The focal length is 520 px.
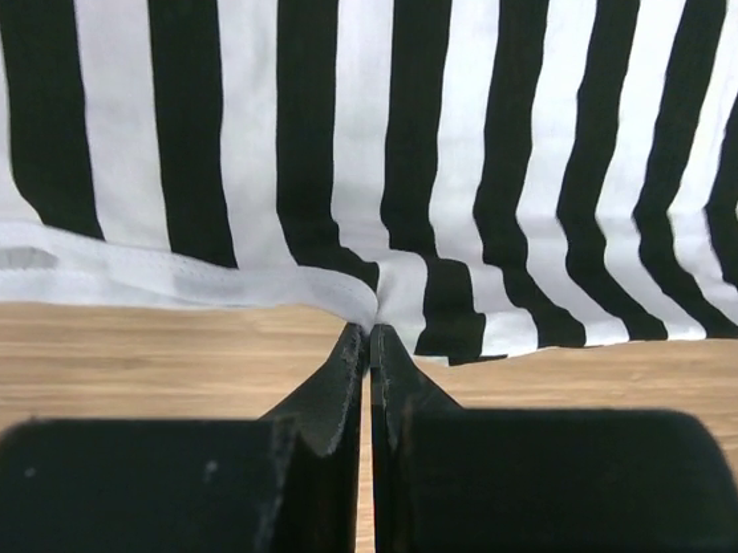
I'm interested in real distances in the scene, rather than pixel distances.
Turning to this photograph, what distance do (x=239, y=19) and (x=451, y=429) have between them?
0.16 m

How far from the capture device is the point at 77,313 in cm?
18.6

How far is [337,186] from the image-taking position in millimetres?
187

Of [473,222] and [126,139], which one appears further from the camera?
[473,222]

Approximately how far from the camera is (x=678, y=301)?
213mm

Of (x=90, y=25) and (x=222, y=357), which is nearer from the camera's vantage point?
(x=90, y=25)

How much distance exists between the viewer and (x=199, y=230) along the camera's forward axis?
0.18 meters

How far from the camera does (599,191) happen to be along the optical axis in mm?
208

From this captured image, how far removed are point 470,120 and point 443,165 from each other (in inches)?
0.73

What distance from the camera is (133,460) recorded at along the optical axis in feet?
0.11

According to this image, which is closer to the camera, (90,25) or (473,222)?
(90,25)

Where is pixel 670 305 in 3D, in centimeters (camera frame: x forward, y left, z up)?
(21.1, -12.5, -1.2)

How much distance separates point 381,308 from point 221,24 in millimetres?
104

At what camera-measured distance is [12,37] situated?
0.493 ft

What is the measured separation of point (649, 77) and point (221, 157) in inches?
6.30

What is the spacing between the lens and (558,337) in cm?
19.2

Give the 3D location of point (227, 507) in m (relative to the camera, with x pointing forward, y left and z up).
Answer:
(0.031, 0.008, -0.013)

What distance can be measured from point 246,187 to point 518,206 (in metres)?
0.10

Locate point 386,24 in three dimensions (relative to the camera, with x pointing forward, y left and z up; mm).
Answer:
(168, -6, 82)

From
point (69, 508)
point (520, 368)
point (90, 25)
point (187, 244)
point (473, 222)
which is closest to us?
point (69, 508)

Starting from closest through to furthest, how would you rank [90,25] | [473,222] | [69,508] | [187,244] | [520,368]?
[69,508], [90,25], [187,244], [473,222], [520,368]

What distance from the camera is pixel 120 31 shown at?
0.508 feet

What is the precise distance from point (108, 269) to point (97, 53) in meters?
0.07
